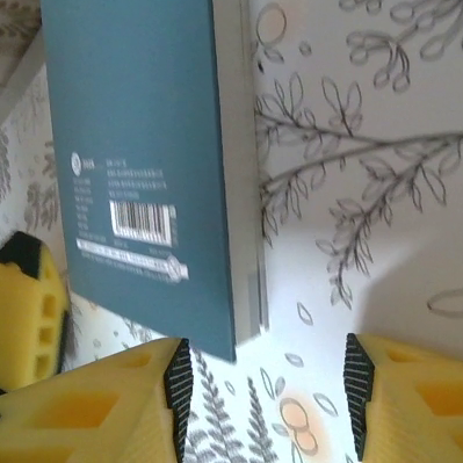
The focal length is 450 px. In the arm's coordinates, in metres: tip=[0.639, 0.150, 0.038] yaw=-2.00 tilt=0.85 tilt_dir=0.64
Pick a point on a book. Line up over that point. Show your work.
Book: at (132, 103)
Going straight down, the gripper lands at: (315, 335)
Error right in the image ≈ -0.048 m
Error up in the image ≈ 0.056 m
Image right, in the arm's axes = (cos(yaw), sin(yaw)) = (cos(-2.00), sin(-2.00)) = (-0.416, -0.909)
Image up, in the arm's axes = (-sin(yaw), cos(yaw)) = (0.909, -0.416)
Move = error right × image right + error up × image up = -0.048 × (-0.416, -0.909) + 0.056 × (0.909, -0.416) = (0.071, 0.020) m
Goal = tip + move = (0.639, 0.150) + (0.071, 0.020) = (0.710, 0.170) m
Length of the move = √(0.071² + 0.020²) = 0.074 m
Lined up to begin with (within 0.02 m)? 0.074 ≥ 0.02, so no
